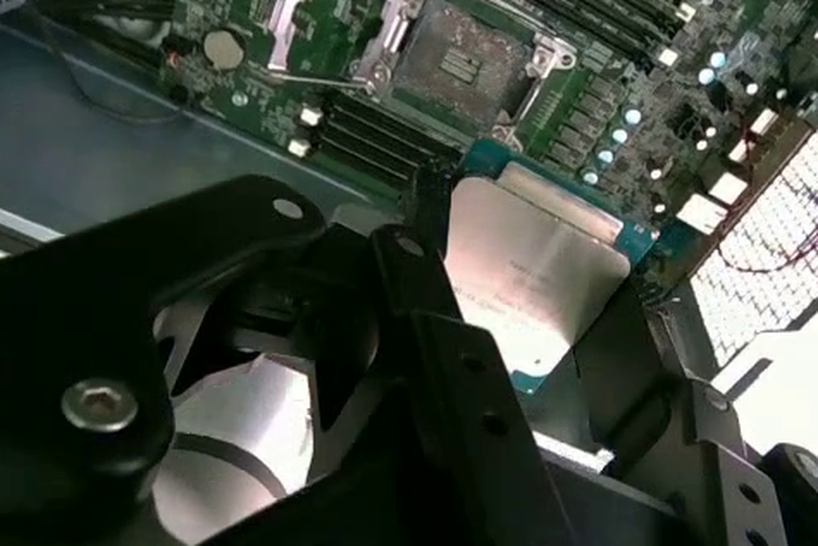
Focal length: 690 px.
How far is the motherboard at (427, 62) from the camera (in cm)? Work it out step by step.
True size: about 32.2 cm
Edges: (164, 62), (780, 62)
Apparent size = 780 - 164 = 616 px
Depth = focal length * true size / apparent size = 690 * 32.2 / 616 = 36.1 cm
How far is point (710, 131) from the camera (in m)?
0.356
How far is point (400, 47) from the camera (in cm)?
34.8
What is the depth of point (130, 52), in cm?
37.5
